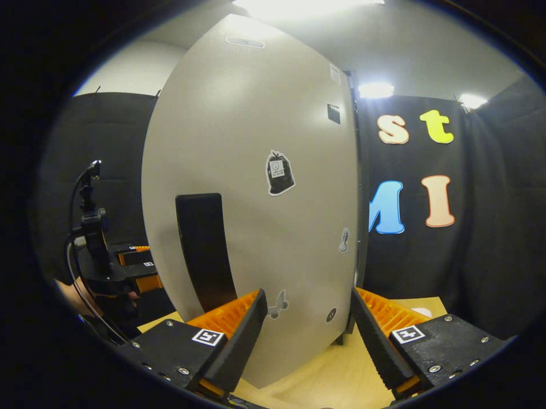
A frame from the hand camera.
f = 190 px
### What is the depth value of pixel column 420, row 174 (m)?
0.761 metres

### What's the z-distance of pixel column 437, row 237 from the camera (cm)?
65.7 centimetres

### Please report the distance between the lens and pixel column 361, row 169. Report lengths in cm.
35.3 centimetres

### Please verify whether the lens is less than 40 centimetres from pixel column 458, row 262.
nope

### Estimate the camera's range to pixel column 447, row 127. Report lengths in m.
0.667 metres

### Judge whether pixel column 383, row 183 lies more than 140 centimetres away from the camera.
nope

